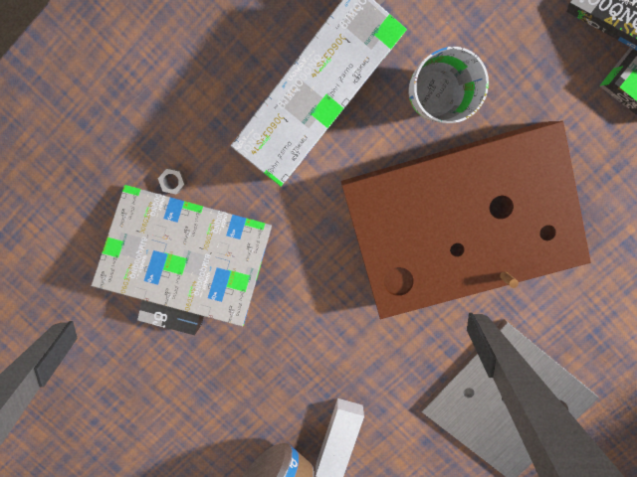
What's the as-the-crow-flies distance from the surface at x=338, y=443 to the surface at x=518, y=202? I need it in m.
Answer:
0.261 meters
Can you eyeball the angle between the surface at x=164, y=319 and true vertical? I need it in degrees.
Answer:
90°
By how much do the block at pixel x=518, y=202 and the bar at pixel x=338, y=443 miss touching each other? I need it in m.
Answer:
0.097 meters
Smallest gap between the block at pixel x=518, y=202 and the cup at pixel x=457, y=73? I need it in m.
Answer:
0.025 meters
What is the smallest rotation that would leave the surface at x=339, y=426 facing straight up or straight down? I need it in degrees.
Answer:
0°
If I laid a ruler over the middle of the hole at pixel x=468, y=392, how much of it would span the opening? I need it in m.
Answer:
0.010 meters
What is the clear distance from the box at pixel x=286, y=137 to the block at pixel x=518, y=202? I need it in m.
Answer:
0.036 meters
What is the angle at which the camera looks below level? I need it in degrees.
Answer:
78°
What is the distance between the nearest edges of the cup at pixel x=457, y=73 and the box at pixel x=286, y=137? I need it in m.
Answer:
0.022 meters
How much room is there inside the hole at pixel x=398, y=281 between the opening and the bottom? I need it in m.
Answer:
0.006 meters
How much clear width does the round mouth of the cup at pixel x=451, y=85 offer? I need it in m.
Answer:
0.047 meters
